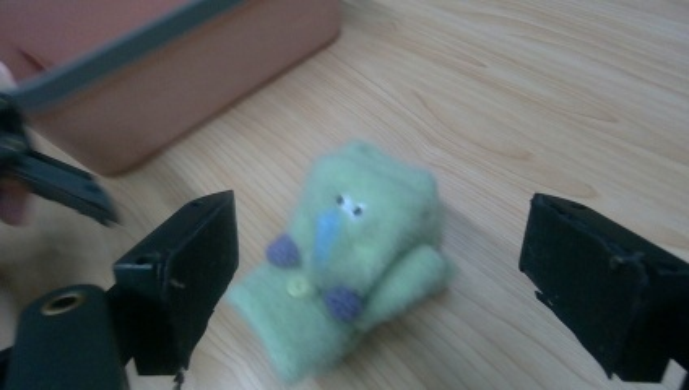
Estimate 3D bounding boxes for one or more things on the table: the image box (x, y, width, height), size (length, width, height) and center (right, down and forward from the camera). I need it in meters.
- green plush toy: [229, 141, 223, 241], [0.105, 0.079, 0.051], [-0.002, 0.031, 0.179] m

